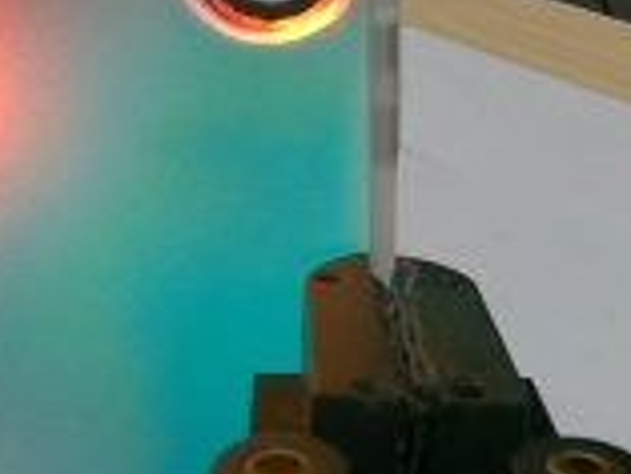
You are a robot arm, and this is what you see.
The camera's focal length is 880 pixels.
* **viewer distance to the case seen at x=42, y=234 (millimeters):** 90
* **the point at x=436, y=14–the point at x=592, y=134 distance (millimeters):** 148
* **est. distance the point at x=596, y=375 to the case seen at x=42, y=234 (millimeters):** 244
